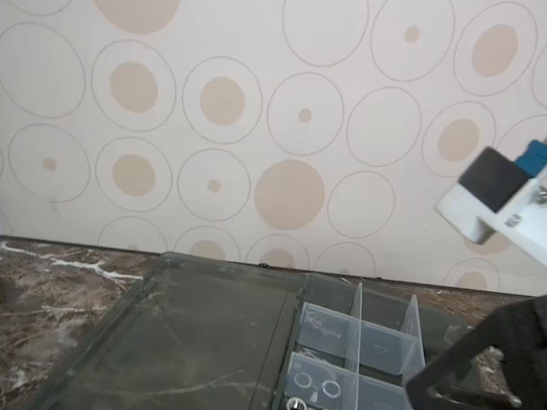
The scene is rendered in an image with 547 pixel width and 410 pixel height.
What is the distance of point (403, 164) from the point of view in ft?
1.881

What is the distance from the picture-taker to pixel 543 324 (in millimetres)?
171

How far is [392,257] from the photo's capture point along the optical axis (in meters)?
0.635

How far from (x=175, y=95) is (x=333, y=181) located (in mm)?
248

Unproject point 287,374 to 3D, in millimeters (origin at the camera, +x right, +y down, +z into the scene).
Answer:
(13, 151, 361)

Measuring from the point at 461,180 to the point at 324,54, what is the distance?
0.317m

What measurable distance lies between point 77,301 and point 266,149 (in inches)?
11.84

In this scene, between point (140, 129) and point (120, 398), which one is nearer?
point (120, 398)

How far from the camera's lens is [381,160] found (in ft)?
1.867

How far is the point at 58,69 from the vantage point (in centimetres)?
48.6

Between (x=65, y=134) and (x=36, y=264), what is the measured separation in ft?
0.538

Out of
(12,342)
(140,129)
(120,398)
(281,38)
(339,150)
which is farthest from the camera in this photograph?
(339,150)

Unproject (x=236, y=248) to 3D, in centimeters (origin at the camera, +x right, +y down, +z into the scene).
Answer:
(-5.8, 6.5, 60.6)

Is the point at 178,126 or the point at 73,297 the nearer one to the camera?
the point at 73,297

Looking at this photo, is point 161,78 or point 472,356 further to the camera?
point 161,78

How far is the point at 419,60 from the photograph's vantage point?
0.512m

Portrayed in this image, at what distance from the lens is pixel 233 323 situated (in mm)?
460

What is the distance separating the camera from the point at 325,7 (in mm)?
478

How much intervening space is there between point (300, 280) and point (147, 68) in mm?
320

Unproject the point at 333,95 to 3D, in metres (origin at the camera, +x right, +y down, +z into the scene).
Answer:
(0.079, -0.135, 0.525)

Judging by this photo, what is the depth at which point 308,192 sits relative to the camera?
0.581m

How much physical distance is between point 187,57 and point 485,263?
1.828 feet

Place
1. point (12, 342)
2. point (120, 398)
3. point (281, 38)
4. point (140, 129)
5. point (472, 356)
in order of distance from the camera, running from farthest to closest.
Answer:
point (140, 129) > point (281, 38) > point (12, 342) > point (120, 398) > point (472, 356)
